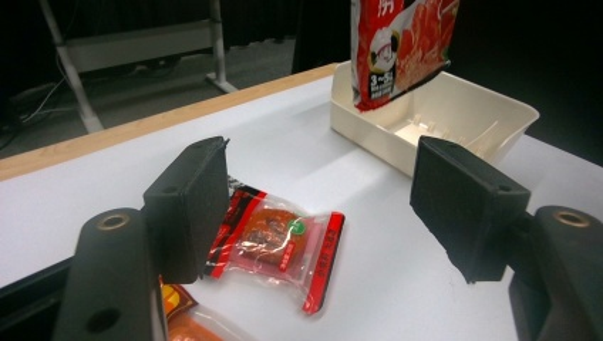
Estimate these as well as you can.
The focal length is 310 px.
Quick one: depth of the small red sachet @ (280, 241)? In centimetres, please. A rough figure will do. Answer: roughly 28 centimetres
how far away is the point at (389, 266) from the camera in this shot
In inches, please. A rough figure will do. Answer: roughly 12 inches
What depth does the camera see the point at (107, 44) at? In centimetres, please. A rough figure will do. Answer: roughly 146 centimetres
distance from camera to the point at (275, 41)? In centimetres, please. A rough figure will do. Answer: roughly 265 centimetres
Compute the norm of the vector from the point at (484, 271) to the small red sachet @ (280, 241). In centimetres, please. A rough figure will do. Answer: roughly 22 centimetres
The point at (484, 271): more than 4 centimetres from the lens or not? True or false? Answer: true
